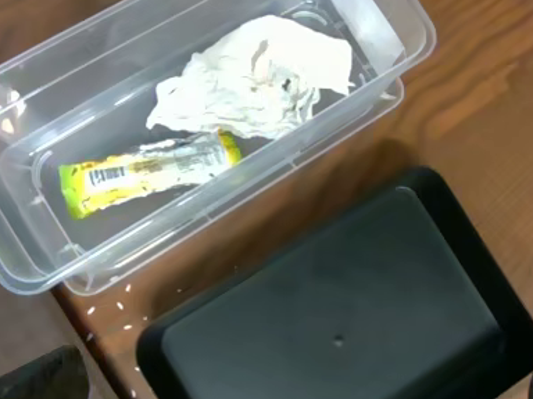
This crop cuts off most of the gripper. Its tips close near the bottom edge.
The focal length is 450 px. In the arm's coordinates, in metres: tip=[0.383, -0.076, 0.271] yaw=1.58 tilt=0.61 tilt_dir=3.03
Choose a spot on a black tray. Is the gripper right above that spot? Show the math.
Black tray: at (329, 359)
Spot straight below the gripper: (275, 324)
Gap right in the picture ≈ 0.045 m
Gap up in the picture ≈ -0.028 m
Picture right, in the arm's axes = (cos(yaw), sin(yaw)) = (cos(1.58), sin(1.58)) = (-0.009, 1.000)
Picture up, in the arm's axes = (-sin(yaw), cos(yaw)) = (-1.000, -0.009)
Move = gap right · picture right + gap up · picture up = 0.045 · (-0.009, 1.000) + (-0.028) · (-1.000, -0.009) = (0.028, 0.045) m
Target = tip + move = (0.383, -0.076) + (0.028, 0.045) = (0.411, -0.031) m
Length of the move = √(0.028² + 0.045²) = 0.053 m
Lined up (within 0.02 m)? 0.053 ≥ 0.02, so no
